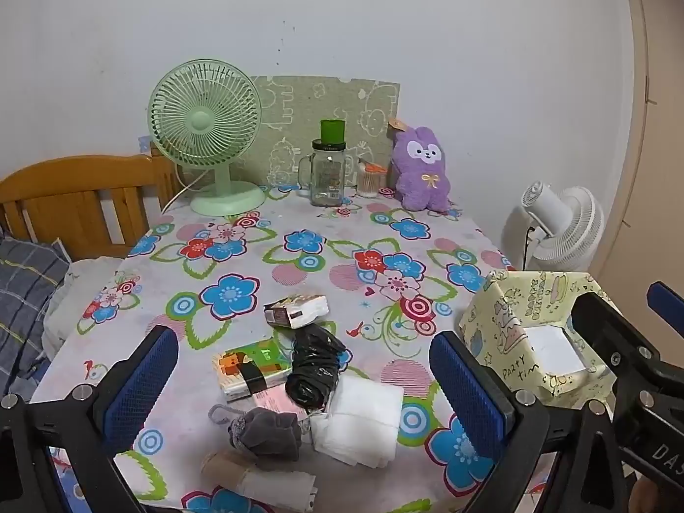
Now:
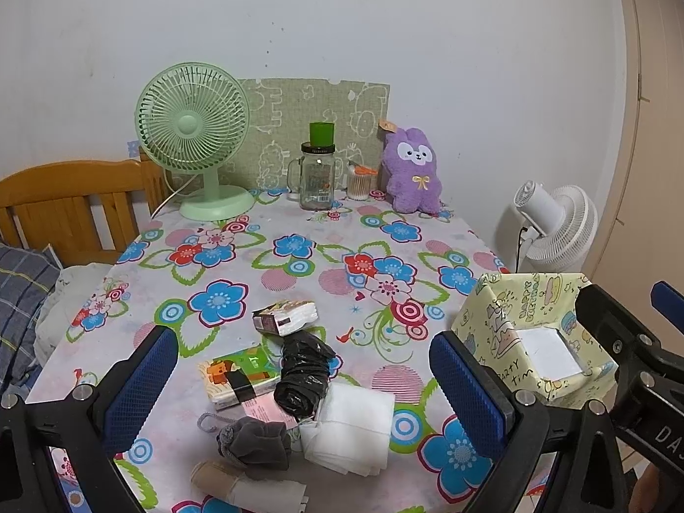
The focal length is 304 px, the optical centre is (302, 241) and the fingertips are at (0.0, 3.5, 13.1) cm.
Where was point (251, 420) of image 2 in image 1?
[263, 411]
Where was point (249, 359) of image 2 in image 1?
[261, 351]
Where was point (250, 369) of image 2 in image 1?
[262, 361]
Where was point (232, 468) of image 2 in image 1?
[242, 459]
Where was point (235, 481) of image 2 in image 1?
[245, 472]
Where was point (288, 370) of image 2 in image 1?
[299, 363]
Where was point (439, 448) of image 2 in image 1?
[446, 441]
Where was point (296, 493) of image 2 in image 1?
[305, 484]
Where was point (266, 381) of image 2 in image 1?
[278, 373]
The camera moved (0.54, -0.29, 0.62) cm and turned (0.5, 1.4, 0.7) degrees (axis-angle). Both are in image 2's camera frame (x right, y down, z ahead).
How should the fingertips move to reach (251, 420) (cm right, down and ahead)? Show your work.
Same point in image 1: (263, 411)
Lens distortion: too large to triangulate
Estimated depth ≈ 19.8 cm
Right of the camera ≈ -3.8 cm
Down from the camera ≈ 13.5 cm
From the fingertips = (right, down, depth) − fingertips = (-3.8, 13.5, 19.8) − (0.0, 3.5, 13.1) = (-3.8, 10.0, 6.7) cm
Between the fingers? no
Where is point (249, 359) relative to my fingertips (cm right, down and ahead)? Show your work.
Same point in image 1: (261, 351)
Lens distortion: small
With the camera's turn undone = (261, 351) rotated by (-0.5, -1.4, -0.7) degrees = (255, 355)
Shift in x = 255 − 249 = 6 px, too small to triangulate
Estimated depth ≈ 27.6 cm
Right of the camera ≈ -5.1 cm
Down from the camera ≈ 11.4 cm
From the fingertips = (right, down, depth) − fingertips = (-5.1, 11.4, 27.6) − (0.0, 3.5, 13.1) = (-5.1, 7.9, 14.5) cm
Between the fingers? no
